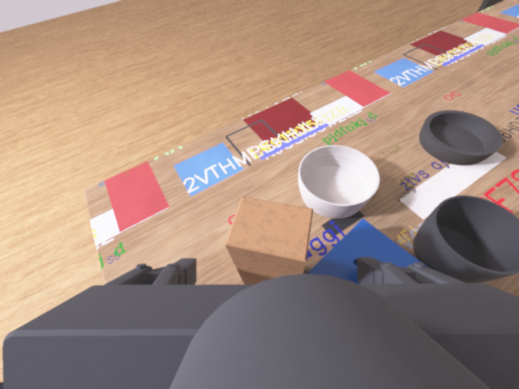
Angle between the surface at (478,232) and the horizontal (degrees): 82
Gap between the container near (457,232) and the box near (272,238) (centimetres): 8.2
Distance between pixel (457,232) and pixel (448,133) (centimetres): 11.8
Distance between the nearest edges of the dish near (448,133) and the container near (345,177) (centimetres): 7.4
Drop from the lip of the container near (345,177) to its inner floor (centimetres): 2.3
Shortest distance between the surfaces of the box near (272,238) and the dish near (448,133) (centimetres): 17.0
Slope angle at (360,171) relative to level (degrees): 80
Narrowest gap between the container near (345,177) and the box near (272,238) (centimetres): 4.4
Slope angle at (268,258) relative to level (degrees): 90
